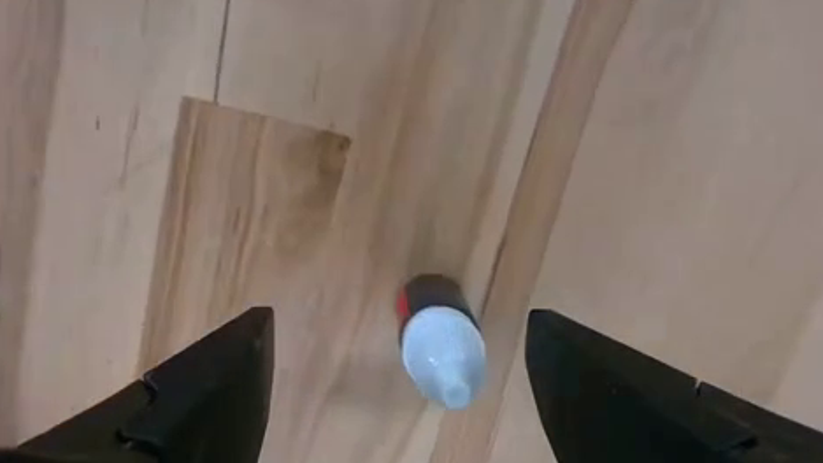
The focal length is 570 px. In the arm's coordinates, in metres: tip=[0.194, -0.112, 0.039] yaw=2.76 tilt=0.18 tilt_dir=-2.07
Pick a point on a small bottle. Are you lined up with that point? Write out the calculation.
Small bottle: at (443, 339)
Where the gripper would land: (398, 300)
Gap right in the picture ≈ 0.007 m
Gap up in the picture ≈ -0.002 m
Picture right, in the arm's axes = (cos(yaw), sin(yaw)) = (cos(2.76), sin(2.76)) = (-0.928, 0.372)
Picture up, in the arm's axes = (-sin(yaw), cos(yaw)) = (-0.372, -0.928)
Move = gap right × picture right + gap up × picture up = 0.007 × (-0.928, 0.372) + (-0.002) × (-0.372, -0.928) = (-0.006, 0.004) m
Target = tip + move = (0.194, -0.112) + (-0.006, 0.004) = (0.188, -0.108) m
Distance to move = √((-0.006)² + 0.004²) = 0.007 m
Lined up (within 0.02 m)? 0.007 < 0.02, so yes
